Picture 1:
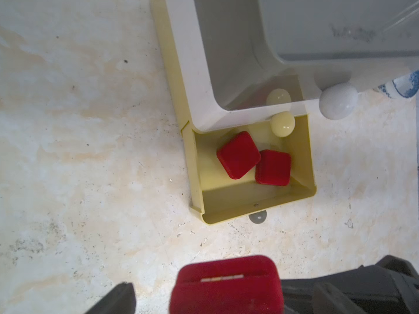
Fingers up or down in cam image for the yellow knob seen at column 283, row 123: Up.
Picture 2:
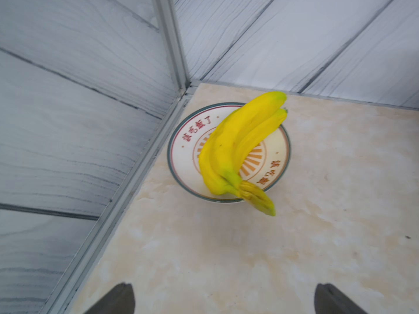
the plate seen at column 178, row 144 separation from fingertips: 27.0 centimeters.
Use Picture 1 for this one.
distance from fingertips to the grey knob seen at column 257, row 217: 23.4 centimeters.
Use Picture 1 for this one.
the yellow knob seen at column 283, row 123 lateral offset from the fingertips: 7.3 centimeters to the right.
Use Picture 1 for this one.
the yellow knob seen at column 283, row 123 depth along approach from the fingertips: 16.0 centimeters.
